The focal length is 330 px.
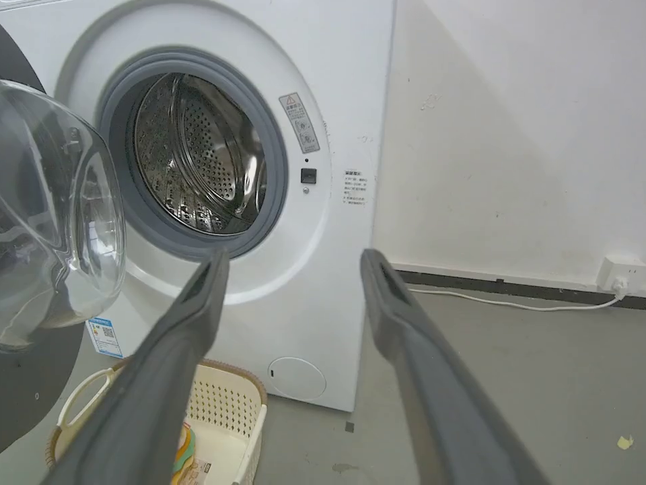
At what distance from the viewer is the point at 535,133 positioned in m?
0.87

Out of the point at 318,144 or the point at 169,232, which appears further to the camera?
the point at 169,232

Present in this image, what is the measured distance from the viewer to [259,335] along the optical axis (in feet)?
1.96

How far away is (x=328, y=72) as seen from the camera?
0.40 meters

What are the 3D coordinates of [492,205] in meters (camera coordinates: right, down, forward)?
(0.466, -0.104, 0.963)

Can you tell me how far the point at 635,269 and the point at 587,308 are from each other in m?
0.16

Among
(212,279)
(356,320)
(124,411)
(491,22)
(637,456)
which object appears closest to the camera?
(124,411)

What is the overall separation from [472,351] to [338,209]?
60.5 cm

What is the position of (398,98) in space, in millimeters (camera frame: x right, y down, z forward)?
(194, -375, 881)

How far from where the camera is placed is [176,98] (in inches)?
25.53

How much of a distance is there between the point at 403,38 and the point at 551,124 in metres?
0.42

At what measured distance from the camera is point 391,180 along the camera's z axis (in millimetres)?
980

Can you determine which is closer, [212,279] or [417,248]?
[212,279]

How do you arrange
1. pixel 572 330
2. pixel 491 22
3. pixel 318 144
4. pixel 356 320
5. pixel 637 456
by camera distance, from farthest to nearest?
pixel 572 330
pixel 491 22
pixel 637 456
pixel 356 320
pixel 318 144

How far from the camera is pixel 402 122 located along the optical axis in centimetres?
90.8

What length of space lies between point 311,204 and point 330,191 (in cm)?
3.8

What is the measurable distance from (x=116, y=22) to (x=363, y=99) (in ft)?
1.22

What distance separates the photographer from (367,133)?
0.42 metres

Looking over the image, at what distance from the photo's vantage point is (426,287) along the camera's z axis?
1.10 m

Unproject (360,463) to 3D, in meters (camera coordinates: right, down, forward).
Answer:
(0.066, 0.389, 0.592)

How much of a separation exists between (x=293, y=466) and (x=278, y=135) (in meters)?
0.56

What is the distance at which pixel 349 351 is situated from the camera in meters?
0.57

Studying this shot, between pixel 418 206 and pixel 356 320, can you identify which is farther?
pixel 418 206
